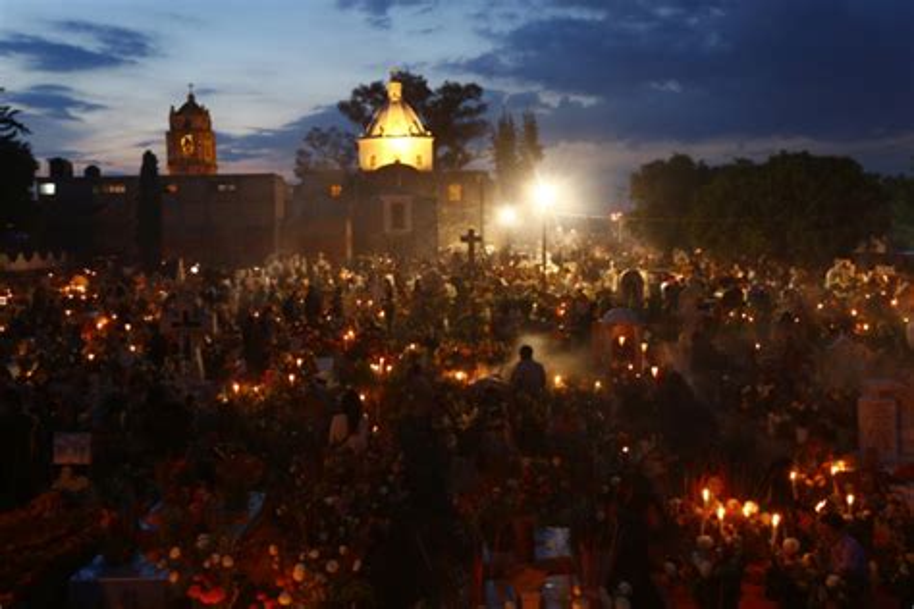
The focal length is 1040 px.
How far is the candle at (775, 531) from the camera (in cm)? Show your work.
Endpoints: (775, 512), (773, 545)
Real size ≈ 27.9 cm
Size in the image = √((775 - 773)² + (545 - 512)²) = 33 px
Distance from the camera = focal length · real size / size in the image = 1040 · 27.9 / 33 = 879.3 cm
